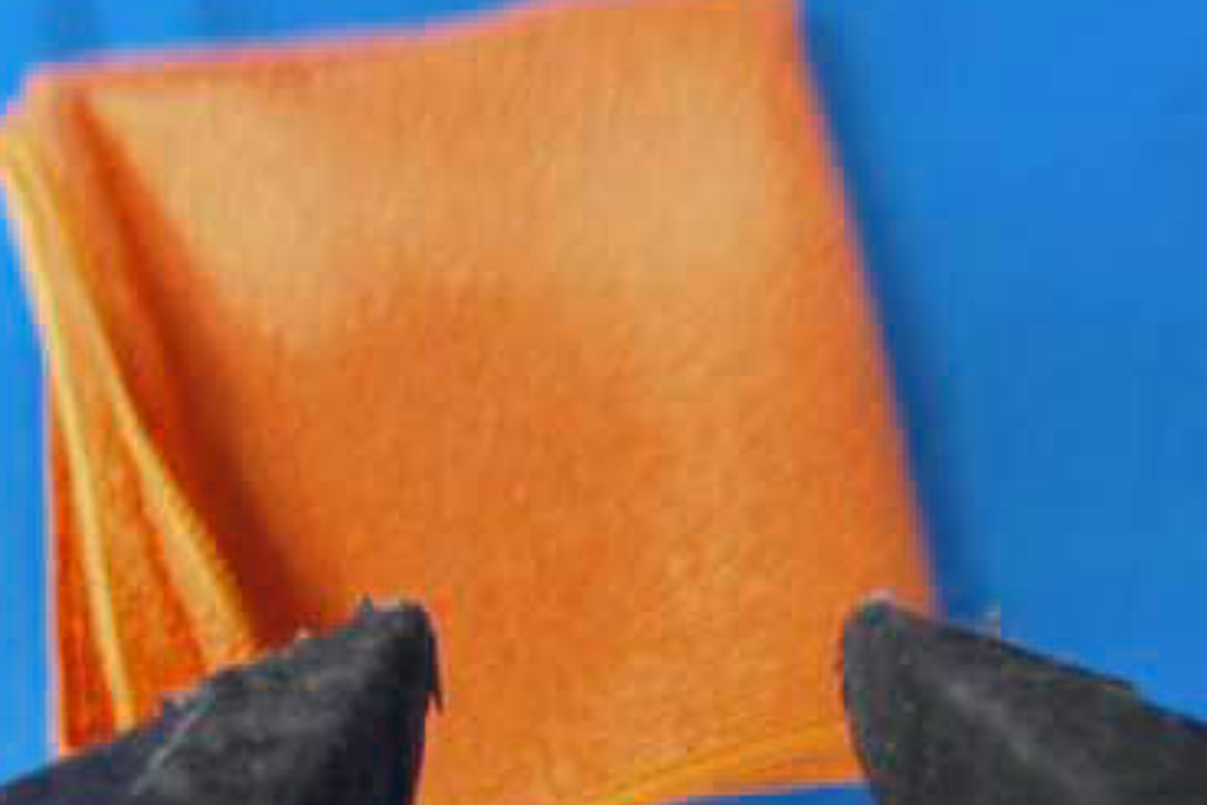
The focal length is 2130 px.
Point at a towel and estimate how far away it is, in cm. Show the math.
Position in the image: (475, 319)
Edges: (51, 499), (889, 373)
Size in the image = √((889 − 51)² + (499 − 373)²) = 847 px
True size ≈ 14.4 cm
Depth = focal length × true size ÷ size in the image = 2130 × 14.4 ÷ 847 = 36.2 cm
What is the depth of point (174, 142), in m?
0.379
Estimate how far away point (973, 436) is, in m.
0.367
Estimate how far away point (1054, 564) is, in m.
0.358
